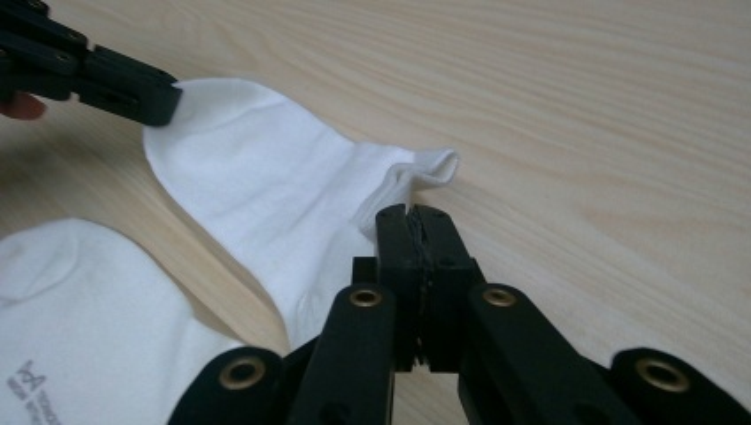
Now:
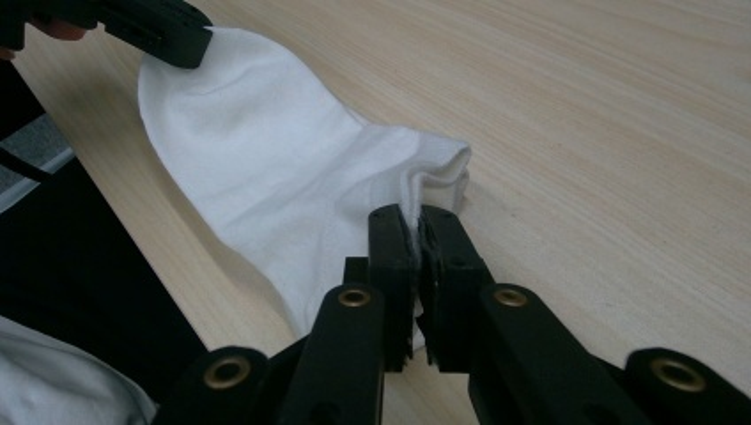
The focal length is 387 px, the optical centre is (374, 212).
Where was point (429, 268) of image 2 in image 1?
on the gripper
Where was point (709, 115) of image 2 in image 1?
[548, 262]
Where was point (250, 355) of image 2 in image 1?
on the gripper
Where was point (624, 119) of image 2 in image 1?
hidden
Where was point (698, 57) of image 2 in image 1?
[536, 189]
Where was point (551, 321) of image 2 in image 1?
on the gripper
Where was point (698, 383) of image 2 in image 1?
on the gripper
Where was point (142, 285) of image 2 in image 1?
out of view
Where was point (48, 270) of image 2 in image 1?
out of view
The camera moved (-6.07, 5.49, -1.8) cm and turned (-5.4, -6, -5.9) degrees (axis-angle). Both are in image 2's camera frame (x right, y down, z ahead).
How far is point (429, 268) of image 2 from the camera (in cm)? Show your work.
Match in image 1: it moves with the camera, so can't triangulate
Estimated depth ~ 8.4 cm
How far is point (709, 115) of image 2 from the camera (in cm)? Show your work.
Match in image 1: (548, 262)
Lens distortion: small
With the camera's turn undone = (548, 262) rotated by (5.4, 6, 5.9) degrees = (593, 247)
Parallax in y = 247 - 115 = 132 px
Pixels from centre = 247 - 212 = 35 px
Depth = (focal length * move down - pixels from centre * move ahead) / parallax = (387 * 5.49 - 35 * (-1.8)) / 132 = (2124.63 - (-63)) / 132 = 2187.63 / 132 = 16.6 cm
